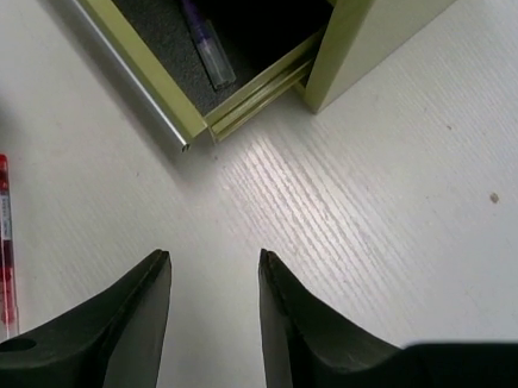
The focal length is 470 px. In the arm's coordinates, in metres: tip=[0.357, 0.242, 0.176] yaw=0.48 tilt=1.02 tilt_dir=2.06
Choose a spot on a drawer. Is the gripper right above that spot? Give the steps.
Drawer: pixel (269, 16)
Going straight down, the gripper lands at: (227, 267)
Error right in the picture ≈ 0.027 m
Error up in the picture ≈ 0.162 m
Picture right, in the arm's axes = (cos(yaw), sin(yaw)) = (cos(0.48), sin(0.48)) = (0.887, 0.462)
Picture up, in the arm's axes = (-sin(yaw), cos(yaw)) = (-0.462, 0.887)
Move = error right × picture right + error up × picture up = 0.027 × (0.887, 0.462) + 0.162 × (-0.462, 0.887) = (-0.051, 0.156) m
New position = tip + move = (0.357, 0.242) + (-0.051, 0.156) = (0.306, 0.398) m
Distance to move = √((-0.051)² + 0.156²) = 0.164 m
Lined up (within 0.02 m)? 0.164 ≥ 0.02, so no
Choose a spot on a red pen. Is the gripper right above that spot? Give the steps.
Red pen: pixel (1, 196)
Going straight down, the gripper lands at: (227, 267)
Error right in the picture ≈ -0.151 m
Error up in the picture ≈ 0.045 m
Picture right, in the arm's axes = (cos(yaw), sin(yaw)) = (cos(0.48), sin(0.48)) = (0.887, 0.462)
Picture up, in the arm's axes = (-sin(yaw), cos(yaw)) = (-0.462, 0.887)
Move = error right × picture right + error up × picture up = -0.151 × (0.887, 0.462) + 0.045 × (-0.462, 0.887) = (-0.155, -0.030) m
New position = tip + move = (0.357, 0.242) + (-0.155, -0.030) = (0.202, 0.212) m
Distance to move = √((-0.155)² + (-0.030)²) = 0.158 m
Lined up (within 0.02 m)? 0.158 ≥ 0.02, so no
